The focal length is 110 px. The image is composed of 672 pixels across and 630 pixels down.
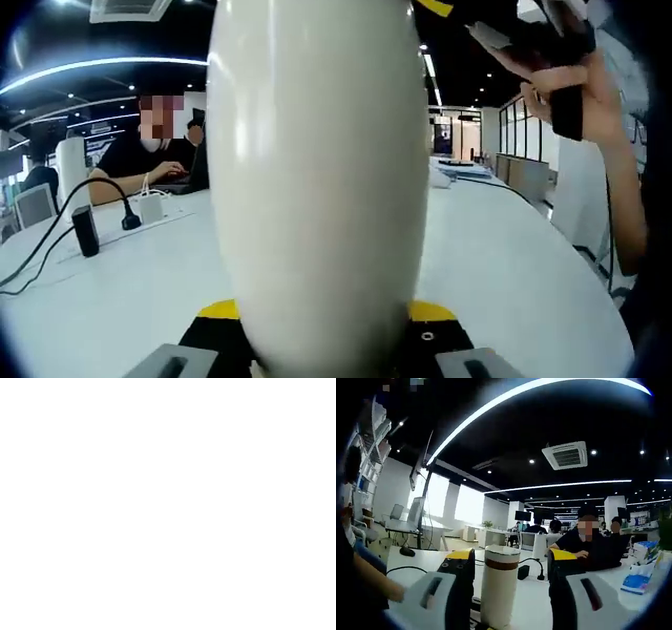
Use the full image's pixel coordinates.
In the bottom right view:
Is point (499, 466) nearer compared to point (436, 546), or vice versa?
point (436, 546)

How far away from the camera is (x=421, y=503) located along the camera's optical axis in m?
0.585

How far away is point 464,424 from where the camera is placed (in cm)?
154.7

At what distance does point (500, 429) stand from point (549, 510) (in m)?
2.463

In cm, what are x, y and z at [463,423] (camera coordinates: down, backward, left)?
(-138.5, -152.0, 84.4)

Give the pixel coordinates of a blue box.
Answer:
[643, 575]

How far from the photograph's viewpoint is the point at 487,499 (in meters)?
6.273

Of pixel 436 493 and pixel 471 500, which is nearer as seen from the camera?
pixel 436 493

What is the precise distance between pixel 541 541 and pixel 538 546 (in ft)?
0.124

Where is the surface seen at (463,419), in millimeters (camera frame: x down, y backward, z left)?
(-1742, -1760, 1006)

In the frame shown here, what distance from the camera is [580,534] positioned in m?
0.820

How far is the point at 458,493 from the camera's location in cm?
485.6

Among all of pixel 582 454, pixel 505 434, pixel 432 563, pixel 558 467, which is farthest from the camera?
pixel 558 467

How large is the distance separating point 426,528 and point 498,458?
2.781 m

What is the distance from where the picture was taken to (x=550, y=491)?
5203 millimetres

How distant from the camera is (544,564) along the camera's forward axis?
0.639m

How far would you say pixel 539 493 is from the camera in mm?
5718

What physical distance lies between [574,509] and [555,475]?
2.933 m
